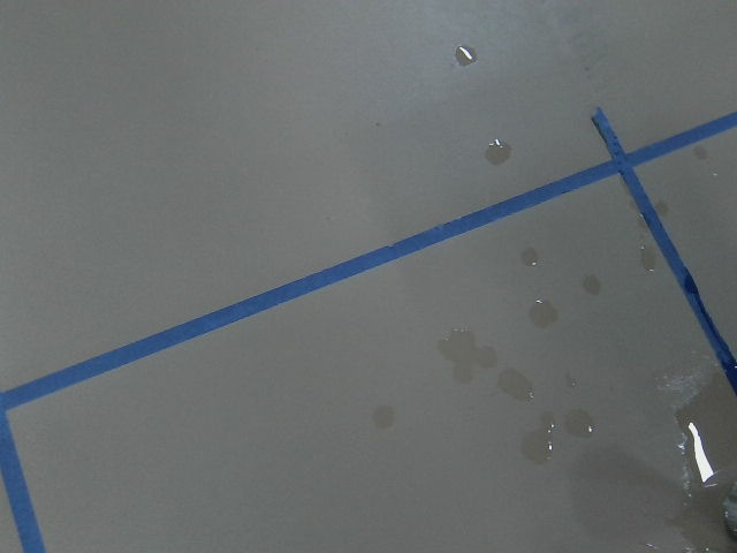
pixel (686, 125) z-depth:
36.9 cm
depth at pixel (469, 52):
36.4 cm
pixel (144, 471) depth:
28.9 cm
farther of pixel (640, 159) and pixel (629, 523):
pixel (640, 159)
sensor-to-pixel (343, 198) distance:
33.3 cm
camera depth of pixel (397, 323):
31.9 cm
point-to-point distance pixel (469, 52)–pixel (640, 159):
13.6 cm
